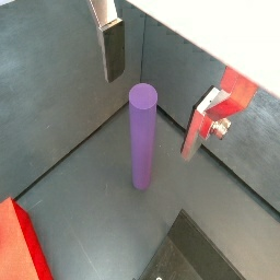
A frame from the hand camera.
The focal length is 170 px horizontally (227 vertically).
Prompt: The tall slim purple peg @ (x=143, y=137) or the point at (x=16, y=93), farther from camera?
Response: The point at (x=16, y=93), I'd say.

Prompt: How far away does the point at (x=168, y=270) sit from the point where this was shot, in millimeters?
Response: Estimated at 239mm.

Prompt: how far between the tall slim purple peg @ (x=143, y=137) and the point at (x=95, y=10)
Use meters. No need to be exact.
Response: Somewhere around 0.12m.

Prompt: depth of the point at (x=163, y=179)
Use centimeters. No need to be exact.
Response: Approximately 31cm.

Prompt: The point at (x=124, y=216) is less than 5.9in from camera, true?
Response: no

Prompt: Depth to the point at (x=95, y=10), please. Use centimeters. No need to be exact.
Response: Roughly 11cm.

